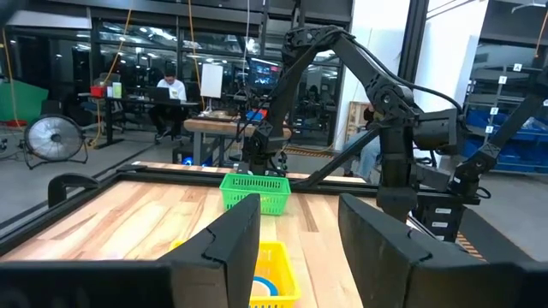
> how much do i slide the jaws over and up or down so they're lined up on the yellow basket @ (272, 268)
1.6 centimetres to the left, 22.6 centimetres down.
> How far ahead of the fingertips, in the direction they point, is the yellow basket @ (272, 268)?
21.7 centimetres.
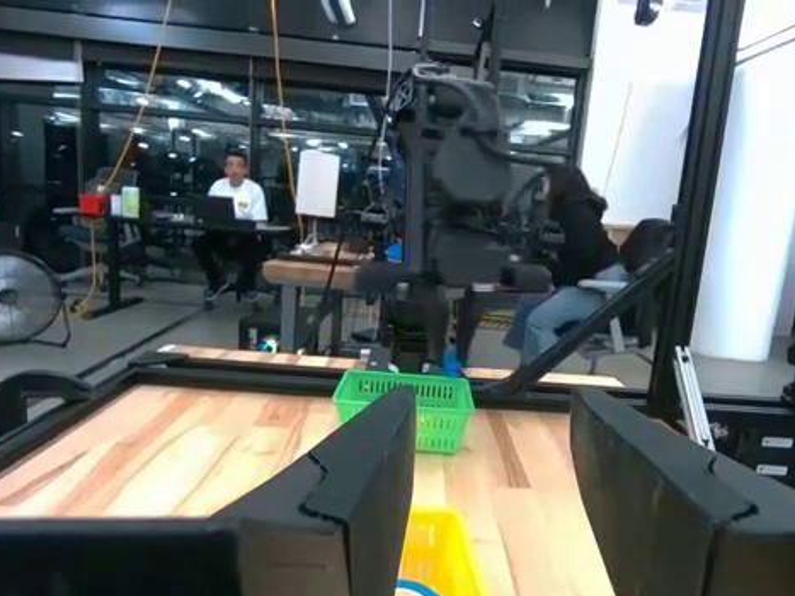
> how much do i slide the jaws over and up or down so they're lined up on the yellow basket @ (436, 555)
1.8 centimetres to the left, 24.1 centimetres down.
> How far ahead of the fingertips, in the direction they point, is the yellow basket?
21.1 centimetres.
